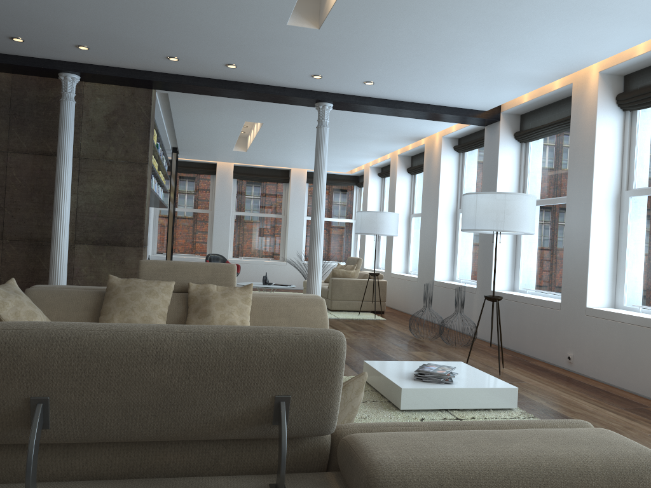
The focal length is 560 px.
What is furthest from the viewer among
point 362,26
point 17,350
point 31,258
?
point 31,258

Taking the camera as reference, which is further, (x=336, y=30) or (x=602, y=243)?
(x=602, y=243)

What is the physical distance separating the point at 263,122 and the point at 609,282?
541 cm

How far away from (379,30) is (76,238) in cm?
421

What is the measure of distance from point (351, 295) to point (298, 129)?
2.93 metres

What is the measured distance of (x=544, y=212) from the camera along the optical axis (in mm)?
6865

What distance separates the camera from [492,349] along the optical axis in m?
6.77

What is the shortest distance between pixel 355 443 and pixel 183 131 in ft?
30.3

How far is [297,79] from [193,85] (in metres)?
1.21

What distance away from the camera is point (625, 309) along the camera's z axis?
5484 mm

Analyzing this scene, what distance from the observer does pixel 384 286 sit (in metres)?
9.85

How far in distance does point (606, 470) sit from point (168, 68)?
603 cm

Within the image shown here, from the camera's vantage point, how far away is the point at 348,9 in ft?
14.5

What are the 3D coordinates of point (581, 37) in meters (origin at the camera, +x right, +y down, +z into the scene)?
(2.14, -1.73, 4.71)

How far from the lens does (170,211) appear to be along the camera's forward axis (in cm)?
1201

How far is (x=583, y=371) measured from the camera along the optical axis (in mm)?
5547

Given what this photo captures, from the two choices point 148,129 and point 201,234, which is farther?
point 201,234

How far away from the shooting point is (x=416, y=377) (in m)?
4.15

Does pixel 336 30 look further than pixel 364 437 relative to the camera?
Yes

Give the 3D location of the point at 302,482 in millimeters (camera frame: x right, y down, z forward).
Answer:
(-52, 551, 1300)

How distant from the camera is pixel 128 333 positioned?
119 cm

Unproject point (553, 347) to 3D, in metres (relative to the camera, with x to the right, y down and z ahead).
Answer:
(2.43, 1.11, 6.02)

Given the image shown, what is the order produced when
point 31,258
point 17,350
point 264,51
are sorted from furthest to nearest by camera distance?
point 31,258
point 264,51
point 17,350
